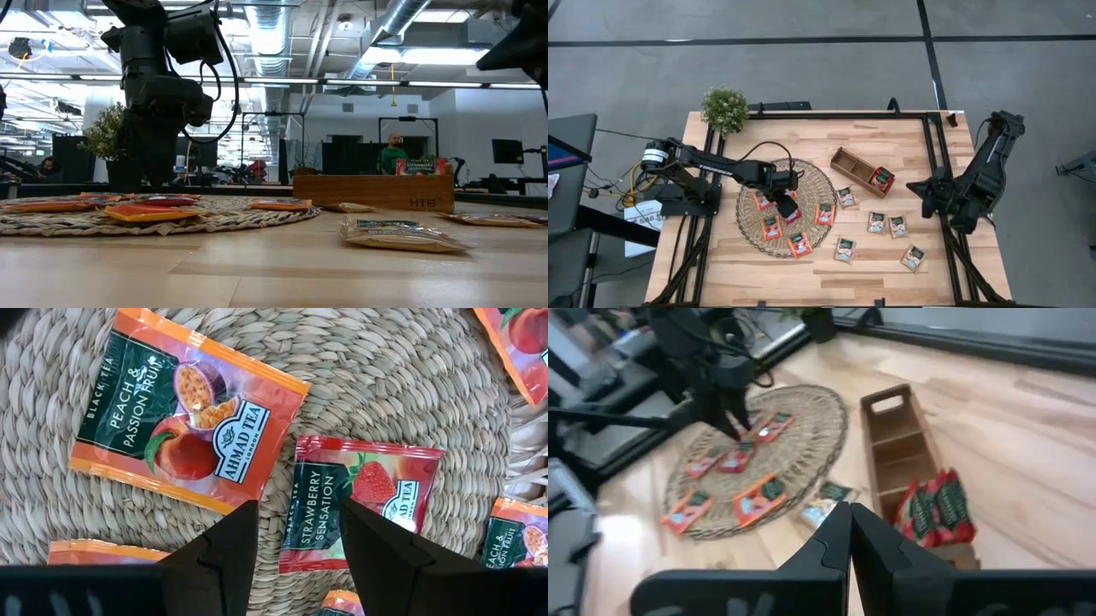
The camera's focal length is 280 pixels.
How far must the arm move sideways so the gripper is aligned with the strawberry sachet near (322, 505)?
1.1 cm right.
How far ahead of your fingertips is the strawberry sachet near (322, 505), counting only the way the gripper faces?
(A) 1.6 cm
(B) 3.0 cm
A
